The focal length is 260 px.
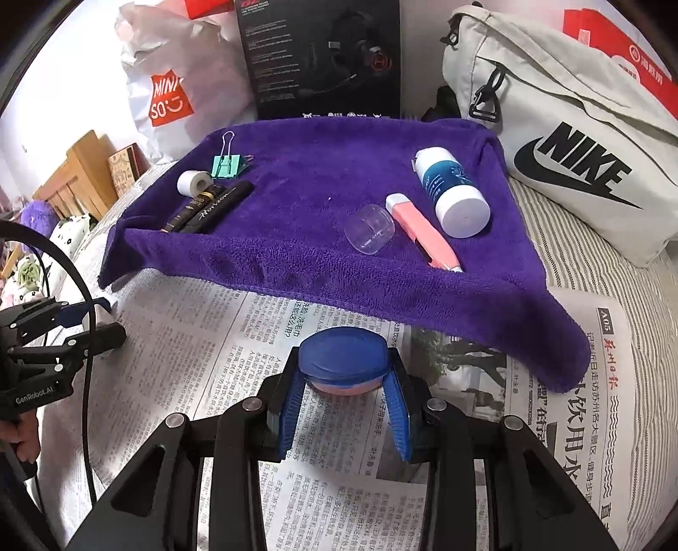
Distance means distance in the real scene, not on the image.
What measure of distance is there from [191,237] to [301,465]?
5.64 inches

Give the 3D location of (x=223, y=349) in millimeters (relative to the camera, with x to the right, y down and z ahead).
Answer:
(-70, 35, 137)

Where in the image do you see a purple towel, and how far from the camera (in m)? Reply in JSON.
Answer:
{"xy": [305, 187], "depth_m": 0.215}

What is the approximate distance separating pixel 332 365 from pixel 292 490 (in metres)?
0.065

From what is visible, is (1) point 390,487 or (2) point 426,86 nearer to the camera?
(1) point 390,487

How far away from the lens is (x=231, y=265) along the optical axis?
0.457ft

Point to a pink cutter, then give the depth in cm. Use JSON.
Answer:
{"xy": [423, 231], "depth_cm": 15.6}

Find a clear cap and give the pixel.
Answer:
(368, 229)

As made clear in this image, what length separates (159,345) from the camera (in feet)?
0.459

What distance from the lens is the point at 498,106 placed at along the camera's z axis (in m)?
0.167

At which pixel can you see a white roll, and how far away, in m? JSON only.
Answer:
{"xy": [193, 182], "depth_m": 0.207}

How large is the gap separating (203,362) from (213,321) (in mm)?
28

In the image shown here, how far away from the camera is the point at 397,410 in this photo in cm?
8.3

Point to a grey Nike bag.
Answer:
(563, 140)

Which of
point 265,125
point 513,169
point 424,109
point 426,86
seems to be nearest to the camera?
point 513,169

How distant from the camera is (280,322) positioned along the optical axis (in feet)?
0.475

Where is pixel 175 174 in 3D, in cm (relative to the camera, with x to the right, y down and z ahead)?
(-19.0, -12.9, 22.6)

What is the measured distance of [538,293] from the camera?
9.6cm

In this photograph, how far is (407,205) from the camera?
0.563ft

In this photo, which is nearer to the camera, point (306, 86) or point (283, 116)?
point (306, 86)

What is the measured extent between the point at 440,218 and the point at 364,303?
77 millimetres

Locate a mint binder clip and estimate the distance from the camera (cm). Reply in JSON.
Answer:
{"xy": [226, 165], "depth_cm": 23.8}

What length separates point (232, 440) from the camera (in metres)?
0.060
